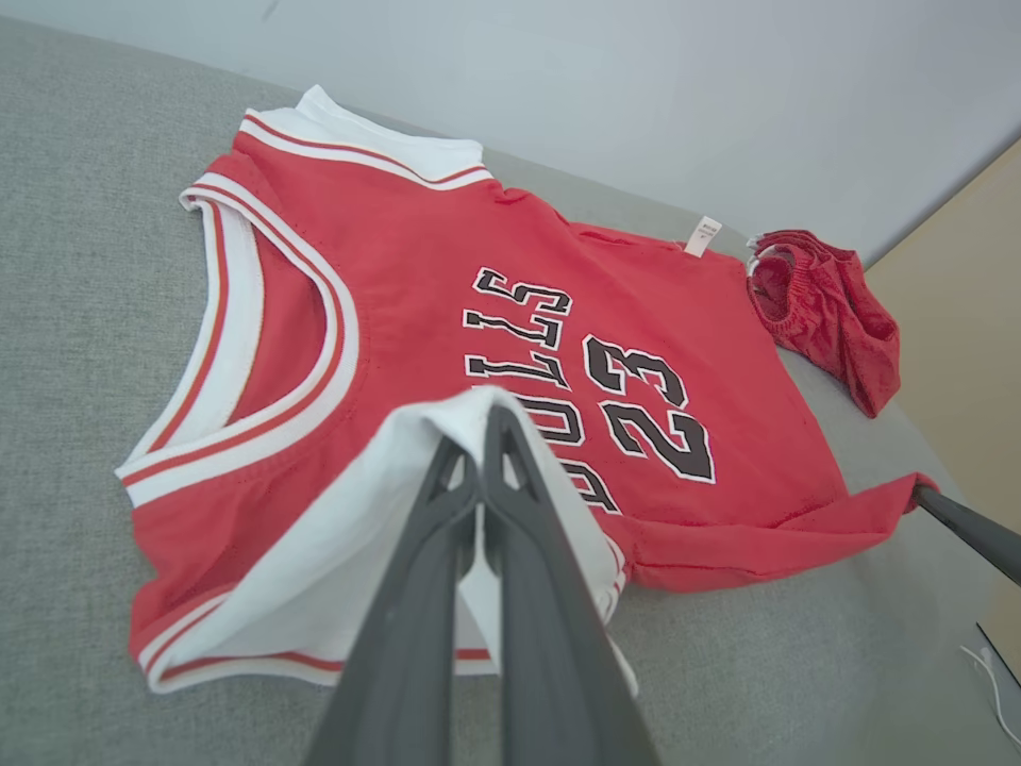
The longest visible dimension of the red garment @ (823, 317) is 15 cm.
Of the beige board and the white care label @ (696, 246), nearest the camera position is the white care label.
